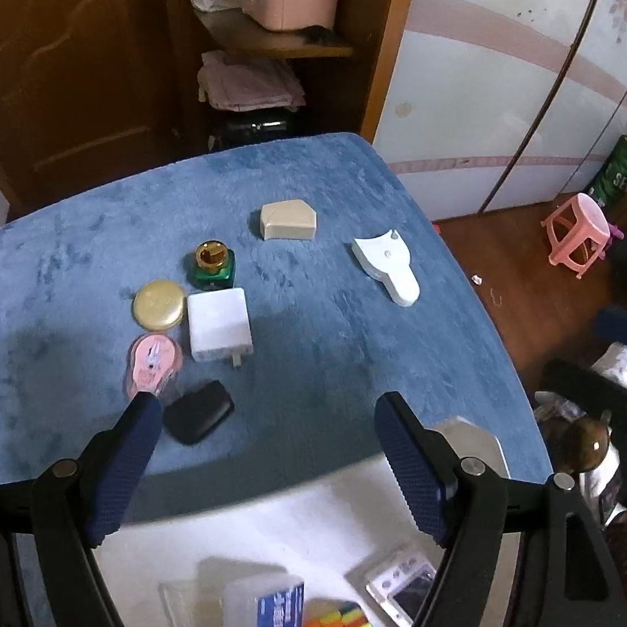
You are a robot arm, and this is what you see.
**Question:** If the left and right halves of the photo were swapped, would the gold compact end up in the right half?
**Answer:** Yes

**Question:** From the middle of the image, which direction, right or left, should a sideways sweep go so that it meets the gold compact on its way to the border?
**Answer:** Left

